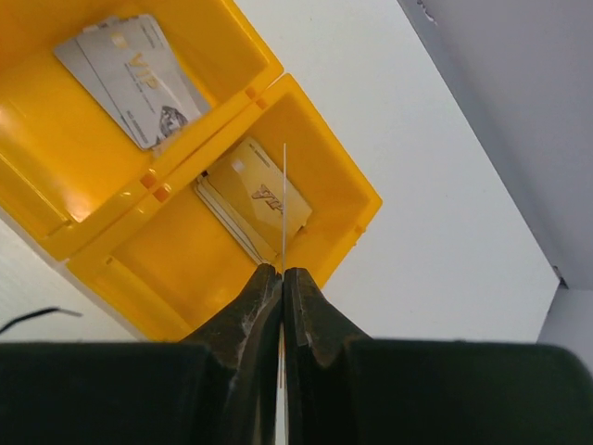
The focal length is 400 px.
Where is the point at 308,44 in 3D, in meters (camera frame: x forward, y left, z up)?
(0.382, -0.011, 0.171)

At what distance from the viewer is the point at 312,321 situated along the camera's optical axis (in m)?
0.087

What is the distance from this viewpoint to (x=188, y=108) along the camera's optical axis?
0.300 metres

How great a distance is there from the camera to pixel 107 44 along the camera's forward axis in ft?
0.890

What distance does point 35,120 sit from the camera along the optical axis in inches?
9.72

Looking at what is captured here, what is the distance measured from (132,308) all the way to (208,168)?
0.119 m

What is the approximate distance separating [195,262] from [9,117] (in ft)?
0.494

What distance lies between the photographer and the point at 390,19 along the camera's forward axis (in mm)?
452

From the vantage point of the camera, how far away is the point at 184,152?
0.225 metres

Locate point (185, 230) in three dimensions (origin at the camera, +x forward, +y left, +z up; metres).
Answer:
(0.297, 0.083, -0.006)

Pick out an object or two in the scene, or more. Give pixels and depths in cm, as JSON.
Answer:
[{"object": "silvery card", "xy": [131, 78], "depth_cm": 27.8}, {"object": "grey enclosure wall", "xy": [548, 111], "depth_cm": 47.8}]

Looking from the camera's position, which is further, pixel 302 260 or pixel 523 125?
pixel 523 125

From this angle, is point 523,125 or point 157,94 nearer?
point 157,94

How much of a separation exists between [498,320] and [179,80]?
1.547 feet

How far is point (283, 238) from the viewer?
1.039ft

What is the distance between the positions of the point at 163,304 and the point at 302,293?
0.531 feet

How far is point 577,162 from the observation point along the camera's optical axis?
1.628ft

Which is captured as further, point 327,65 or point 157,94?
point 327,65
